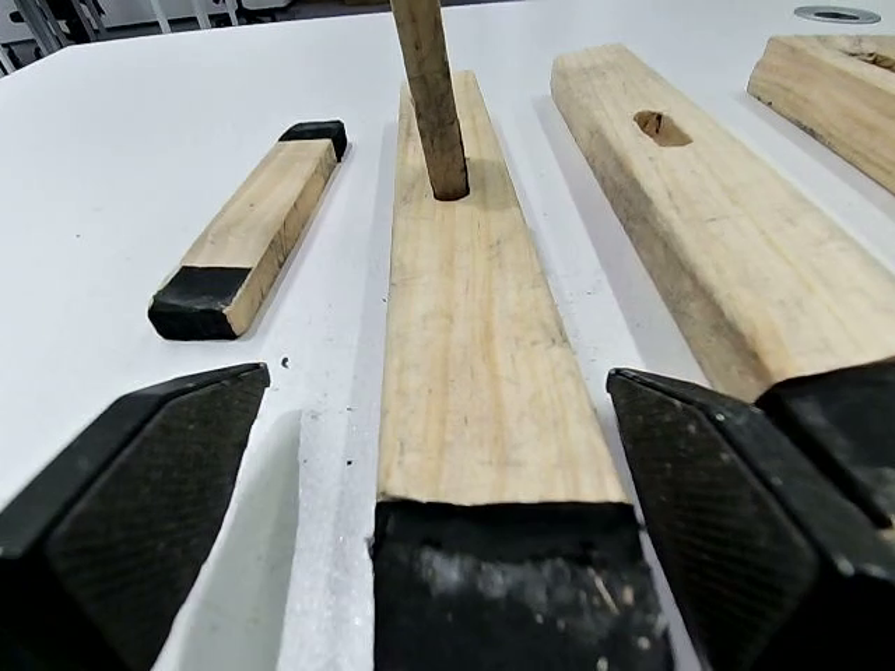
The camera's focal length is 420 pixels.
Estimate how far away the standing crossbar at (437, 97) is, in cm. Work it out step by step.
Physical size: about 1.0 cm
Edge pixels: (413, 102), (453, 95)
Apparent size = sqrt((453 - 413)^2 + (102 - 95)^2) = 41 px
Depth = focal length * physical size / apparent size = 420 * 1.0 / 41 = 10.2 cm
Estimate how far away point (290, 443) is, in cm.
10.2
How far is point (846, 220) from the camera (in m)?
0.146
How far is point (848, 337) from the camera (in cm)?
8.0
